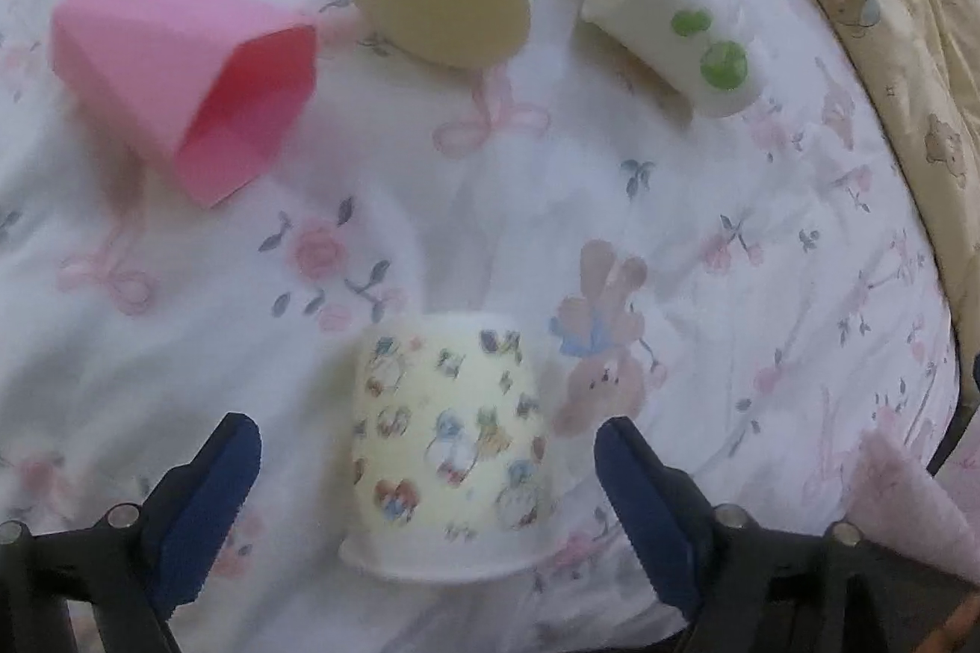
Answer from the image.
Prompt: If the green-print cup at (x=662, y=0) and the patterned cup at (x=451, y=475) traded places in a tray, with the green-print cup at (x=662, y=0) moving to where the patterned cup at (x=451, y=475) is, which way in the image would the green-print cup at (x=662, y=0) move, right or left?
Response: left

Prompt: Trimming a strip off just one side edge, which side, right or left, would you crop to cut out the green-print cup at (x=662, y=0) but keep the patterned cup at (x=451, y=475)?
Response: right

